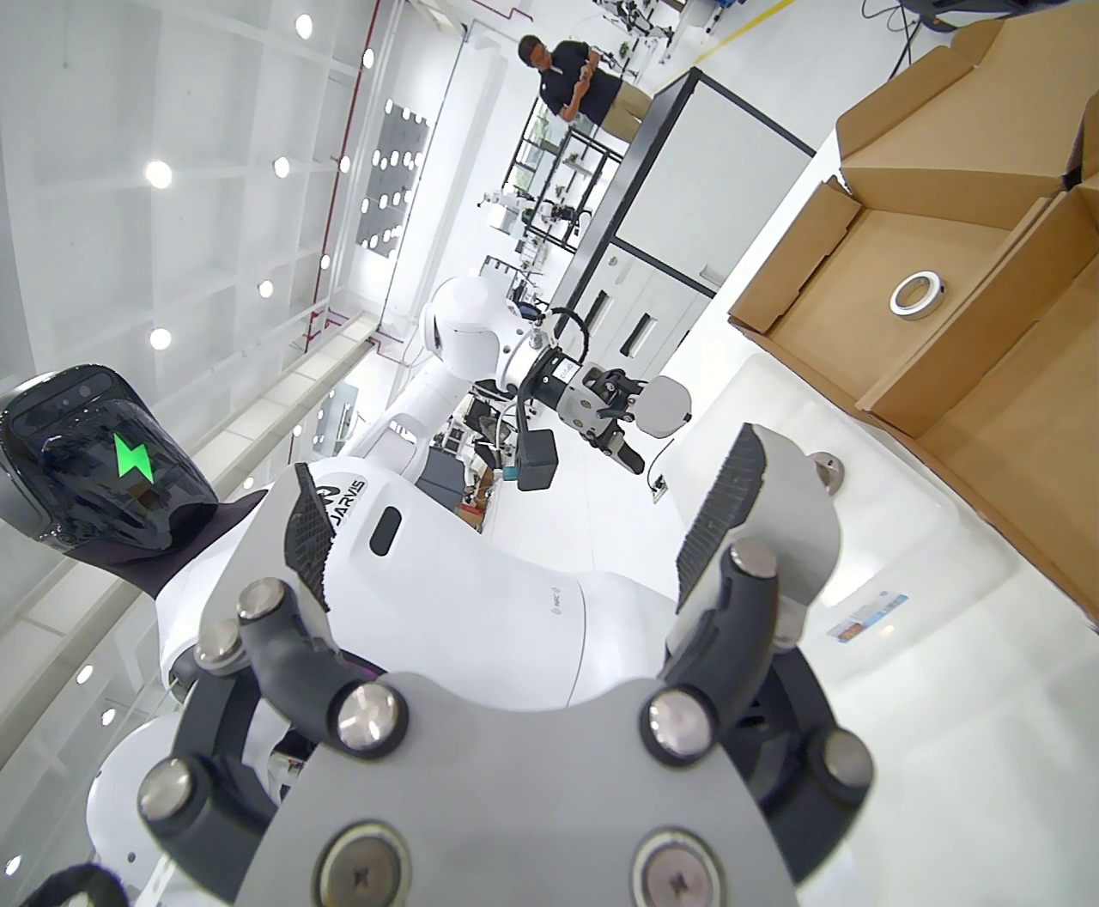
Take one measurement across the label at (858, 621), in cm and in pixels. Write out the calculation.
Actual span ≈ 6.6 cm
Endpoints: (836, 639), (897, 593)
Span in pixels = √((897 − 836)² + (639 − 593)²) = 76 px
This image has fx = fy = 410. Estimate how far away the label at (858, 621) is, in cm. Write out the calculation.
Depth = focal length × actual span / span in pixels = 410 × 6.6 / 76 = 35.6 cm
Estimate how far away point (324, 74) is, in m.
5.122
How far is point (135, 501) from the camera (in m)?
0.426
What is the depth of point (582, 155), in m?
5.090
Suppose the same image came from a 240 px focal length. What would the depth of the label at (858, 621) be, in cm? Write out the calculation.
Depth = focal length × actual span / span in pixels = 240 × 6.6 / 76 = 20.8 cm
